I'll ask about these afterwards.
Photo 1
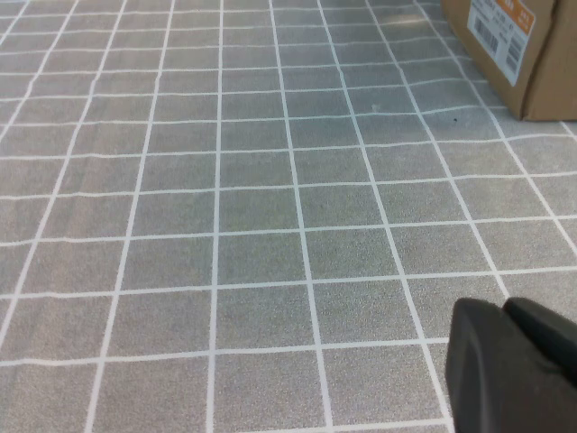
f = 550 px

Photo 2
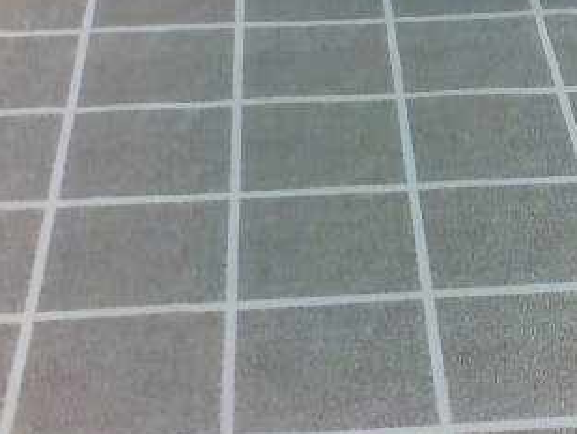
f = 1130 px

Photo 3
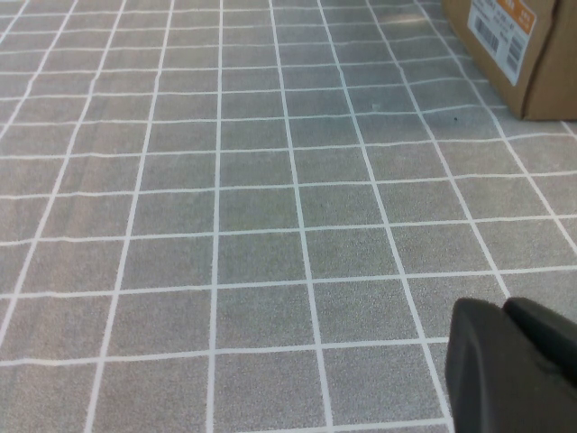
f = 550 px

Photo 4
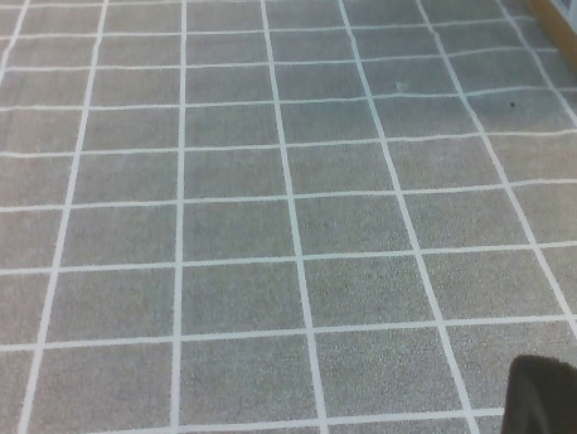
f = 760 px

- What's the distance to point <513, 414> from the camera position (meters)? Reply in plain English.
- About 0.103 m.
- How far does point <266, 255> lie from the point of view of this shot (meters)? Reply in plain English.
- Point <266, 255> sits about 0.307 m away.
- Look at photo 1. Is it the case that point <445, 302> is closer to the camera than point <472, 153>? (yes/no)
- Yes.
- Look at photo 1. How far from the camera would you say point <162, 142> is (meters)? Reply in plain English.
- About 0.369 m.
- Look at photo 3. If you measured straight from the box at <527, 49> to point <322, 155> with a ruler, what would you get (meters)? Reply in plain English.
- Just about 0.151 m.
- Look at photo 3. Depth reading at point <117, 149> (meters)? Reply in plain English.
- I'd say 0.362 m.
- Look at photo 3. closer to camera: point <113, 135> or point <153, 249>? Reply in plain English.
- Point <153, 249> is closer to the camera.
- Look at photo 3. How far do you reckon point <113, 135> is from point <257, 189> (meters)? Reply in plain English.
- It comes to 0.115 m.
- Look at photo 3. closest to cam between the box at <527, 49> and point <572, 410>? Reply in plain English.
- The closer one is point <572, 410>.
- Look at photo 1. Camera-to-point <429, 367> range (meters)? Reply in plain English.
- Maybe 0.242 m.
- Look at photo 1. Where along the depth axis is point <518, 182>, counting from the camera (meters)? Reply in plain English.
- Roughly 0.337 m from the viewpoint.
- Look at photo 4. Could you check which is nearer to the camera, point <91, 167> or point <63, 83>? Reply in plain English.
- Point <91, 167> is nearer.
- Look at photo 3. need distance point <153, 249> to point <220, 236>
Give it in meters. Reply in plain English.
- My estimate is 0.036 m.
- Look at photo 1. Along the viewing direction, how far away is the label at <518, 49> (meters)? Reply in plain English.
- Depth: 0.372 m.
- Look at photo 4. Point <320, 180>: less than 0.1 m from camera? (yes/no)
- No.
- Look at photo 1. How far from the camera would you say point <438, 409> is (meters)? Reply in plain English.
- The camera is 0.228 m from point <438, 409>.
